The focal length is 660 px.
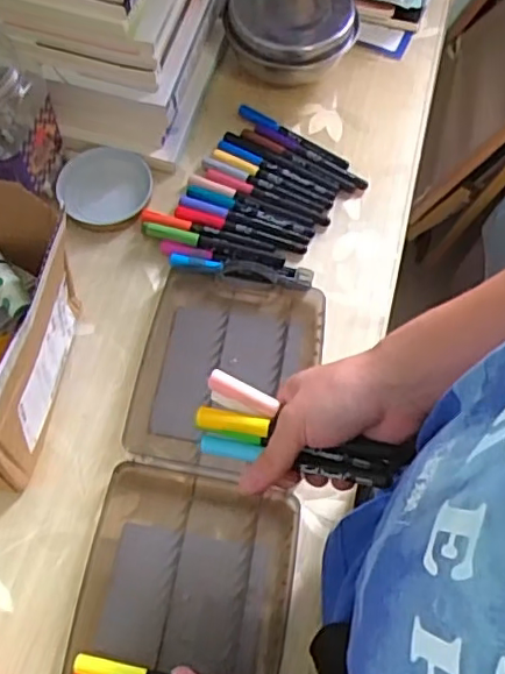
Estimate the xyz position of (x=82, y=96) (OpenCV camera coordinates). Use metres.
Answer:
(-0.167, -0.236, 0.633)

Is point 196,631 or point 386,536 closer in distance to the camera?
point 386,536

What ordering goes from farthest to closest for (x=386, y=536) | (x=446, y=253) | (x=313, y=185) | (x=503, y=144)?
(x=446, y=253) > (x=503, y=144) > (x=313, y=185) > (x=386, y=536)

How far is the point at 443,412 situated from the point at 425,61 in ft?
1.77

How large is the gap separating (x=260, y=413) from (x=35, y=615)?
226mm

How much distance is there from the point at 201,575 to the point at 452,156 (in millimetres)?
1270

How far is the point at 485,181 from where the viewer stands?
1072mm

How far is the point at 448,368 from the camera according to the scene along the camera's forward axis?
1.266 ft

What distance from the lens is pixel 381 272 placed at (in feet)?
2.09

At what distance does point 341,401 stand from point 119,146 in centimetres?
41.7

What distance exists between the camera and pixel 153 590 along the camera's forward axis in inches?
19.77

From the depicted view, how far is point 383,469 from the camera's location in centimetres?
42.3

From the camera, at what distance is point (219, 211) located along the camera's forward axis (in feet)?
2.09

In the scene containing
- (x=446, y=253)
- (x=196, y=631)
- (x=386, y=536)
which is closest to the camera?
(x=386, y=536)

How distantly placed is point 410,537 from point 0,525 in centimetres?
35.1

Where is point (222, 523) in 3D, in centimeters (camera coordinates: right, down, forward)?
(-2.4, 14.5, 52.1)

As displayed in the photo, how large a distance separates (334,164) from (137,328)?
0.27 metres

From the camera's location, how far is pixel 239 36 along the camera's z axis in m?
0.67

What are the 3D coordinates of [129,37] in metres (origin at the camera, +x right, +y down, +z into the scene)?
(-0.111, -0.272, 0.585)

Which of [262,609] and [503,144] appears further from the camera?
[503,144]

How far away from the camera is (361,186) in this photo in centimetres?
66.9

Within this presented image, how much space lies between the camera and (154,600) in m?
0.50

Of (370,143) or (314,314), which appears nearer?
(314,314)
